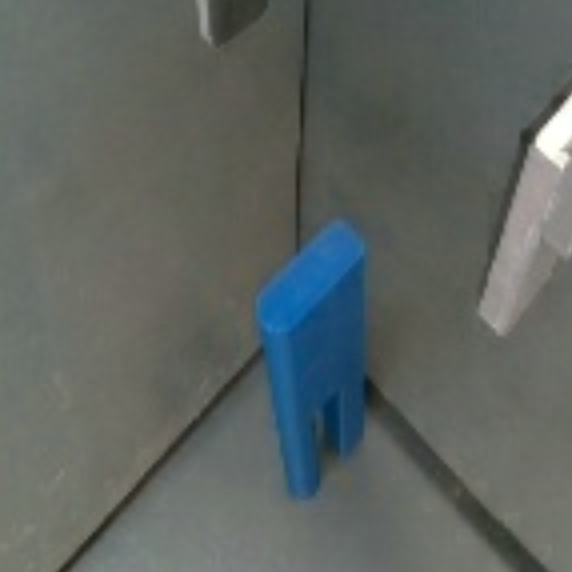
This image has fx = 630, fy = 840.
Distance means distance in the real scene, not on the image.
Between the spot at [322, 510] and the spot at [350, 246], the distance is 105mm.
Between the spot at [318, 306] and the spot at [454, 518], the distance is 112mm.
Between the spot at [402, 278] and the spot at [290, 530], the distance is 95mm.
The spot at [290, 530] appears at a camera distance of 270mm.
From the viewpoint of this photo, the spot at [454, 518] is 265mm away.
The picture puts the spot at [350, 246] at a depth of 207mm.
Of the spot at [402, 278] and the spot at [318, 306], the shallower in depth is the spot at [318, 306].
